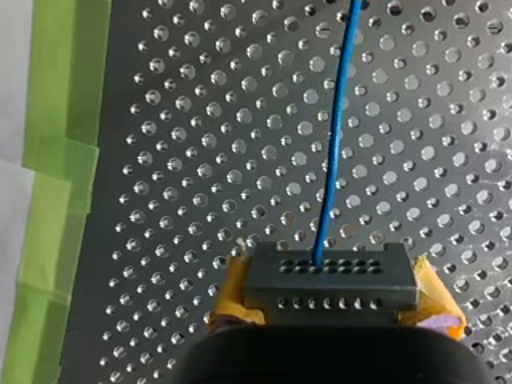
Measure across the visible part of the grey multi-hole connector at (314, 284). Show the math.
Actual size ≈ 4.1 cm
Opposite edges: (245, 284), (415, 284)
Apparent size = 415 - 245 = 170 px
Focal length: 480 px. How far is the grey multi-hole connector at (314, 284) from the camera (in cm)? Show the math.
Distance from the camera = focal length * actual size / apparent size = 480 * 4.1 / 170 = 11.6 cm
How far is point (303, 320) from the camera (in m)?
0.120
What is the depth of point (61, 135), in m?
0.320
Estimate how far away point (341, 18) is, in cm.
29.4
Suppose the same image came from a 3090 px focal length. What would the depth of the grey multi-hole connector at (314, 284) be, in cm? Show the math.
Distance from the camera = focal length * actual size / apparent size = 3090 * 4.1 / 170 = 74.5 cm
